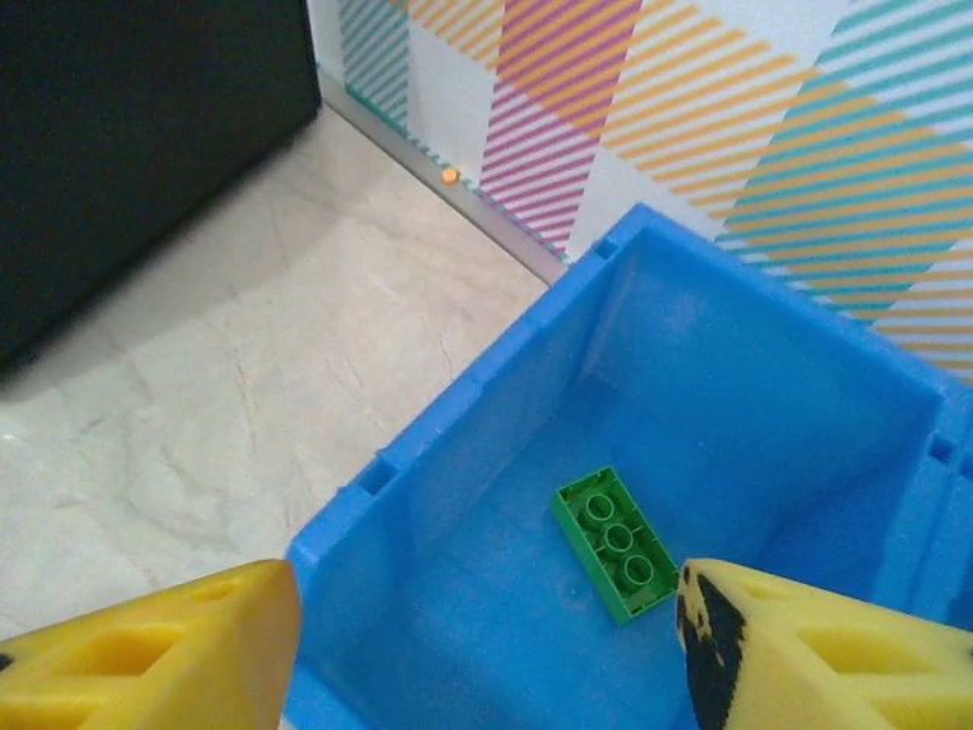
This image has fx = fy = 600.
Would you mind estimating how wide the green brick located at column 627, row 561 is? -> Around 36 millimetres, I'd say.
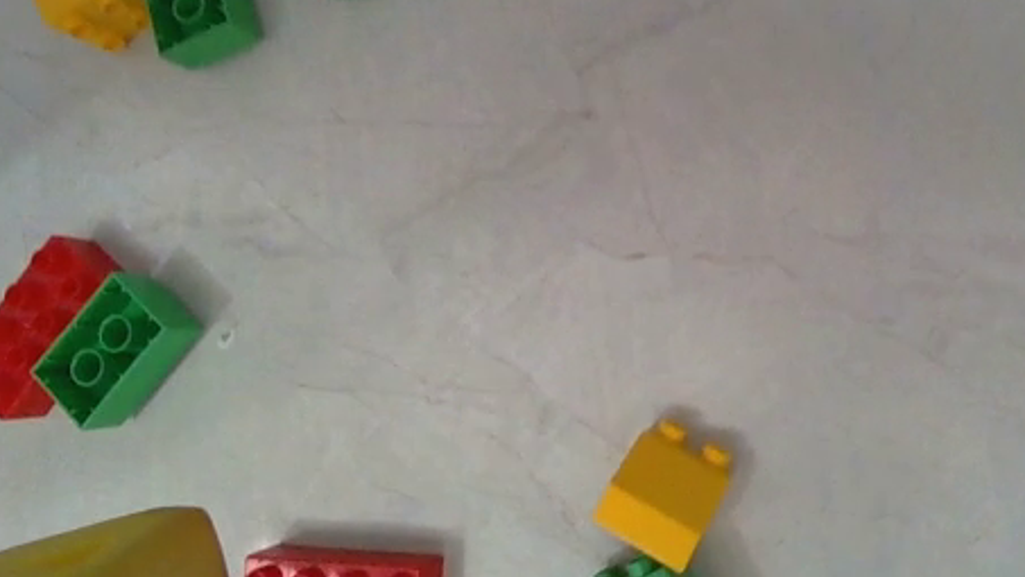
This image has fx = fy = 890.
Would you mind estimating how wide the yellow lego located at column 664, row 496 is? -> Around 31 millimetres, I'd say.
